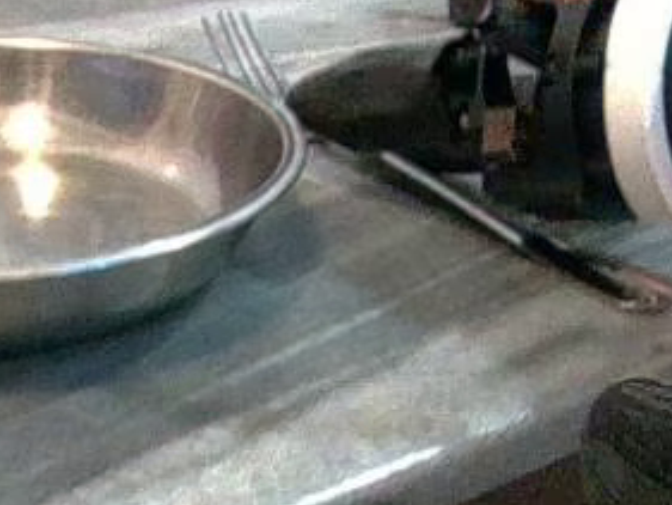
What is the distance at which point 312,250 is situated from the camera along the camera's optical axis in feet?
0.853

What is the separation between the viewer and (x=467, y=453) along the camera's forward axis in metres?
0.198

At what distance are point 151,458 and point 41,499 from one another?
0.89 inches

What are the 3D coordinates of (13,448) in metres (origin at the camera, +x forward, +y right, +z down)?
(0.174, -0.060, 0.037)

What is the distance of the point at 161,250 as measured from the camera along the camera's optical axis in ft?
0.620

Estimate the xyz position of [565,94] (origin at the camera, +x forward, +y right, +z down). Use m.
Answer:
(0.245, 0.054, -0.037)

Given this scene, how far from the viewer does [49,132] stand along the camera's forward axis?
28.1cm

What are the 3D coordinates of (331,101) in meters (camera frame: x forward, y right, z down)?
(0.308, -0.002, -0.046)

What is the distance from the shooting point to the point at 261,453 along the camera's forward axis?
184mm

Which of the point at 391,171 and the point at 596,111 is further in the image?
the point at 391,171

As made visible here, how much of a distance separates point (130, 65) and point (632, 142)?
14.4 centimetres

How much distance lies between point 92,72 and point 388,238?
0.335 ft

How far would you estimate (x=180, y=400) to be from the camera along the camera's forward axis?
0.195 meters

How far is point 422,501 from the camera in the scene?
0.192 m

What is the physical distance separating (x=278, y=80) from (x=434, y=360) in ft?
0.642

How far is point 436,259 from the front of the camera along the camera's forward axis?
0.862 feet

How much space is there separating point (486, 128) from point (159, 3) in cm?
28.4

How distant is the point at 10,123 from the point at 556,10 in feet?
0.500

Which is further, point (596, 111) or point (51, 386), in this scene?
point (596, 111)

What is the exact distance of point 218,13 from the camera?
49.2cm

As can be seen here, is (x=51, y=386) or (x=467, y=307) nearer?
(x=51, y=386)

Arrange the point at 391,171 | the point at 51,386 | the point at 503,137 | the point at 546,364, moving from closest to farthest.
the point at 51,386 → the point at 546,364 → the point at 503,137 → the point at 391,171

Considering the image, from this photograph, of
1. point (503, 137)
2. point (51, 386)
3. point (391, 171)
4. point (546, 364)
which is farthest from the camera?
point (391, 171)
